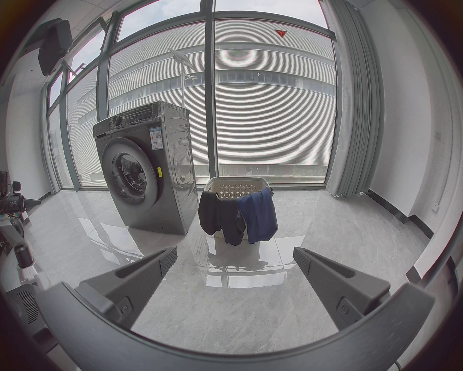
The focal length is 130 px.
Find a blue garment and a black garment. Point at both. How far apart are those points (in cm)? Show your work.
Blue garment: pixel (256, 206), depth ≈ 62.4 cm
Black garment: pixel (208, 210), depth ≈ 65.3 cm
Offset in the image plane ≈ 25.1 cm
Depth offset = 65.3 - 62.4 = 2.9 cm
Total distance = √(offset in the image plane² + depth offset²) = √(25.1² + 2.9²) = 25.3 cm
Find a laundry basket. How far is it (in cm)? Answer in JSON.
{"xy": [229, 187], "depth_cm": 91.0}
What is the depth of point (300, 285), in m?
0.48
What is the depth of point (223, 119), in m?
1.22
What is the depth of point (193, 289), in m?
0.49
